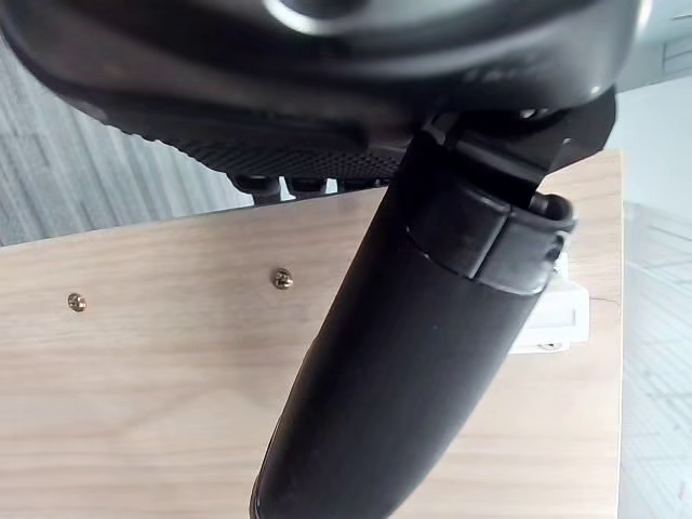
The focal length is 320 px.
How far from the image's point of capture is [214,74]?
41mm

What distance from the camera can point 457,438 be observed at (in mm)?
154

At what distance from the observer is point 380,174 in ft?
0.305

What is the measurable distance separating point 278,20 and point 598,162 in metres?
0.128

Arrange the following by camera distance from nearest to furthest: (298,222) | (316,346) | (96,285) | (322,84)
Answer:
1. (322,84)
2. (316,346)
3. (298,222)
4. (96,285)

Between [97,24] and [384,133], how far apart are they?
3.9 cm

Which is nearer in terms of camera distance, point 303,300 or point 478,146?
point 478,146

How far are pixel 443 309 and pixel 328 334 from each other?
23 millimetres

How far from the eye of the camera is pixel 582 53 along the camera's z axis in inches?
1.53

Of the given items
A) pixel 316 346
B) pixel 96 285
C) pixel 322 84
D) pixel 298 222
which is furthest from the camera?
pixel 96 285

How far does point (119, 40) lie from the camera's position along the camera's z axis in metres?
0.037

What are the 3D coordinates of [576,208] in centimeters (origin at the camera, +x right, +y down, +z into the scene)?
(8.0, -2.5, 11.8)

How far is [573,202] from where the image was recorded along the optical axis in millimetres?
118

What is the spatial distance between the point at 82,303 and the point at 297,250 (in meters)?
0.117

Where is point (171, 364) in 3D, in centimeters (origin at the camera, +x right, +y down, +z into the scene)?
(-9.5, 4.5, 16.2)

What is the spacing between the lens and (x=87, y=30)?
38 mm

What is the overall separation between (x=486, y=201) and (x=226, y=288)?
5.17 inches

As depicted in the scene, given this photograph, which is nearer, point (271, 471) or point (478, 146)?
point (478, 146)

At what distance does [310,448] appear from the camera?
63 millimetres

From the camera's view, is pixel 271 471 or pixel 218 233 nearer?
pixel 271 471

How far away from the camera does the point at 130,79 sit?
4.2 cm

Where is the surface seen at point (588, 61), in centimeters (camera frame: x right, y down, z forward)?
(2.9, -2.7, 4.0)
